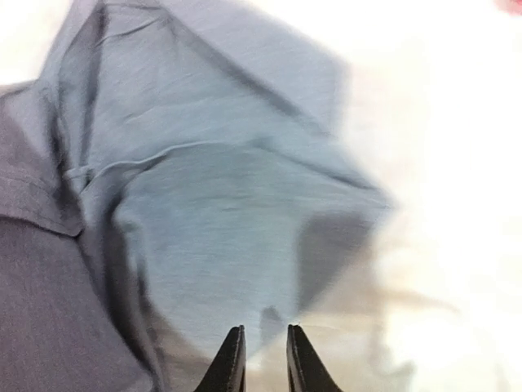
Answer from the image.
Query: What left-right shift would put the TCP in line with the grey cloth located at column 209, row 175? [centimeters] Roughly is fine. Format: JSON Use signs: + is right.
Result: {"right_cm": -3}
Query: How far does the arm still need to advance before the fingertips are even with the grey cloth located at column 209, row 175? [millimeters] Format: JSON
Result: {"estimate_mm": 77}
